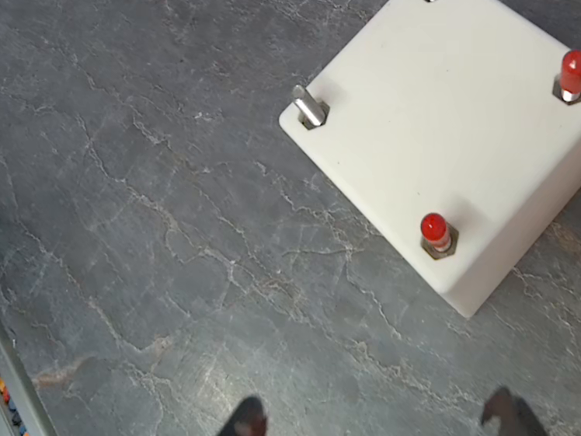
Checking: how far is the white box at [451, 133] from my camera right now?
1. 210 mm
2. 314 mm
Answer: 1
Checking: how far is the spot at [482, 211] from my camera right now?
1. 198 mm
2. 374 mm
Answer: 1
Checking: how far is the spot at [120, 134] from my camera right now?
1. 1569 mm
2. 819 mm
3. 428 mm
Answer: 3
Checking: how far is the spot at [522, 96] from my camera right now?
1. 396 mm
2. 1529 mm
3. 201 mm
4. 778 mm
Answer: 3
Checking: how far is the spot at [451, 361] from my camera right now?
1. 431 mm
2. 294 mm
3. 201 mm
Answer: 2
